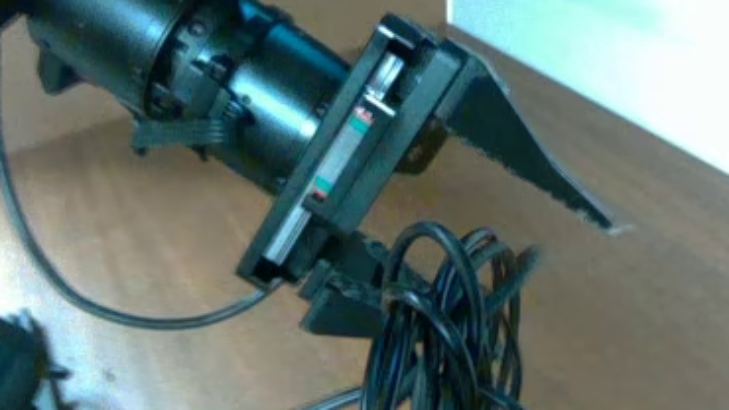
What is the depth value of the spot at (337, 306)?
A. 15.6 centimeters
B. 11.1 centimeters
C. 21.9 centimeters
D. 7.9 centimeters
C.
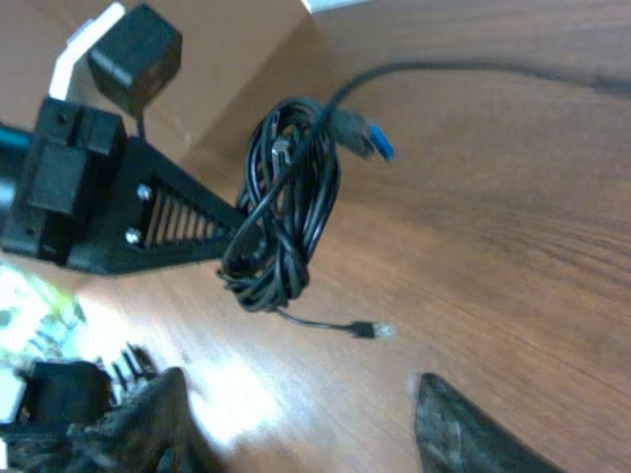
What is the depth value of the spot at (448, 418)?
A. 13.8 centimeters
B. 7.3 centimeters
B.
